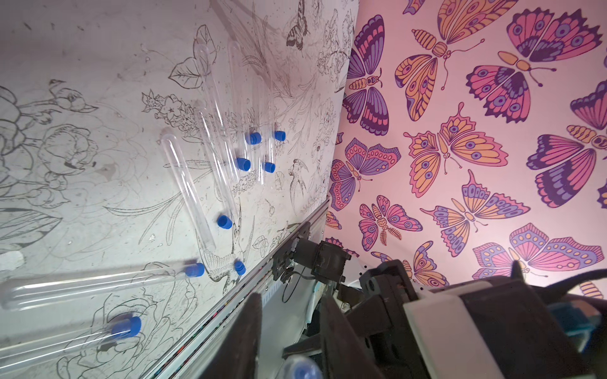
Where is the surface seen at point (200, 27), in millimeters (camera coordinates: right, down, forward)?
(-90, -145, 207)

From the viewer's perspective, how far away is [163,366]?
0.27 m

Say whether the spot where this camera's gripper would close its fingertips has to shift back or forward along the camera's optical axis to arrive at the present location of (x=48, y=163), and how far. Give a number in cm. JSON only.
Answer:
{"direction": "forward", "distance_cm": 4.1}

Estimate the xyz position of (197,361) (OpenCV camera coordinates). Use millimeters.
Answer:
(-145, 250, 322)

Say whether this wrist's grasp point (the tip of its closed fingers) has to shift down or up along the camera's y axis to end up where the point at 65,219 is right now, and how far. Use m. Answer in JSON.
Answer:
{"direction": "up", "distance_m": 0.028}

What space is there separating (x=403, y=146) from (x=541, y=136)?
30.7 centimetres

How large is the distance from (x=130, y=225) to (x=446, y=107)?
75.1cm

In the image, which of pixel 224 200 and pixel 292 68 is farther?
pixel 292 68

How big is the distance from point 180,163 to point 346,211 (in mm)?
687

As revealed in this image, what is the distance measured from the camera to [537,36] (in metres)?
0.50

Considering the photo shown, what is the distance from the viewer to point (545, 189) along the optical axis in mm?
551

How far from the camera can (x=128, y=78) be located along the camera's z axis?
0.17 metres

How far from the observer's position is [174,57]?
0.628 feet

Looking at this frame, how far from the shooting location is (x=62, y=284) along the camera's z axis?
15.7 centimetres

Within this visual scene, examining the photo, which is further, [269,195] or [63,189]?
[269,195]

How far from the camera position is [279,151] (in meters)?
0.40

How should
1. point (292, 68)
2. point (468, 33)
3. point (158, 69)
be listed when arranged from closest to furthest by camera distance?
point (158, 69) < point (292, 68) < point (468, 33)

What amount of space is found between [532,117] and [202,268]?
0.80 metres

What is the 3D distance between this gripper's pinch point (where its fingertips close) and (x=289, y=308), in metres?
0.66

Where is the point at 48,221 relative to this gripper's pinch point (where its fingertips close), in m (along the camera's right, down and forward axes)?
(-0.165, -0.028, 0.047)

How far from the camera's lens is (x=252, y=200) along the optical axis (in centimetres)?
36.1

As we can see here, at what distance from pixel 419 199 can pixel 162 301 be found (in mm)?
716

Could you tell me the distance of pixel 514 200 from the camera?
58.3 centimetres

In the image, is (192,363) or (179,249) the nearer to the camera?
(179,249)

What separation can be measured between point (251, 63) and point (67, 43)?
18.5 cm

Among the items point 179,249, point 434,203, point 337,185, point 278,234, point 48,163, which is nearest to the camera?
point 48,163

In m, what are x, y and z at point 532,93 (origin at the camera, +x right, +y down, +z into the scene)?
(0.589, -0.212, 0.523)
